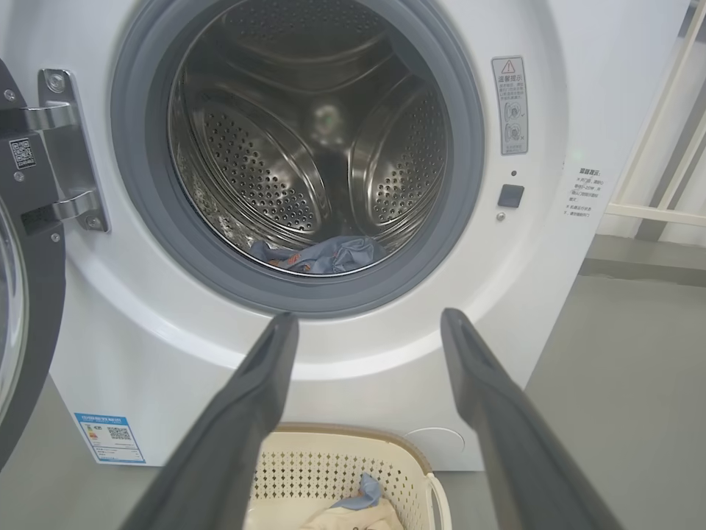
Operator: Depth of the steel drum at x=321, y=140 from the viewer? Report lengths in cm. Reply in plain English.
Robot: The steel drum at x=321, y=140 has a depth from the camera of 61.9 centimeters.
Operator: Please report the distance between the lens and point x=704, y=263. Report lengths in cm. Reply in plain English.
Robot: In camera coordinates, point x=704, y=263 has a depth of 122.1 centimeters.
Operator: Compare the depth of point x=626, y=355 and point x=351, y=171; which is closer to the camera? Reply in plain English.
Robot: Between point x=626, y=355 and point x=351, y=171, the one more in the foreground is point x=351, y=171.
Operator: Is point x=622, y=235 nearer than 200 centimeters to the camera or not? True or false?
Robot: true
Operator: what depth is point x=234, y=258 at
Report lengths in cm. Reply in plain English.
Robot: The range from the camera to point x=234, y=258 is 42.3 centimeters.
Operator: Let me know whether point x=580, y=366 is farther from the camera than 190 centimeters. True or false?
Robot: false
Operator: Has point x=415, y=337 got more than 29 centimeters of space between it and the camera? True or false?
Robot: true
